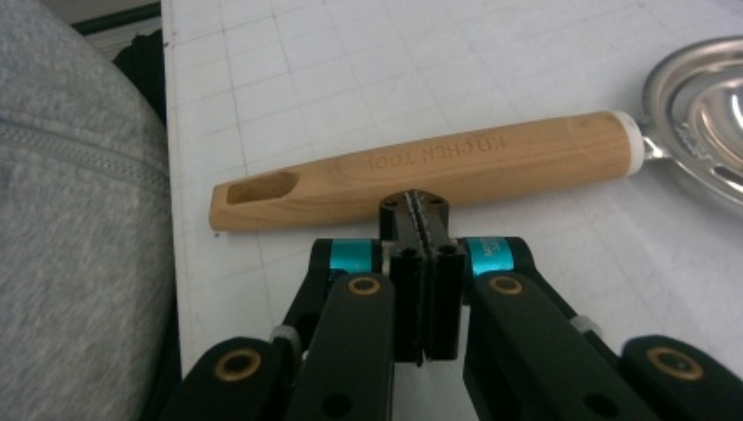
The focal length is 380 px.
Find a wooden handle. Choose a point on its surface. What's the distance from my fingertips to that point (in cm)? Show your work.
Where the fingertips would meet: at (401, 232), depth ≈ 11.2 cm
Wooden handle: at (488, 164), depth ≈ 11.1 cm
Forward = object depth − fingertip depth = 11.1 − 11.2 = -0.1 cm
Right of the fingertips ≈ 2.5 cm
Down from the fingertips ≈ -2.0 cm
Total distance = √(forward² + right² + down²) = √((-0.1)² + 2.5² + (-2.0)²) = 3.2 cm
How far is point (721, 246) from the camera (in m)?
0.101
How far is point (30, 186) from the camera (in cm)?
15.7
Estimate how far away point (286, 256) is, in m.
0.117
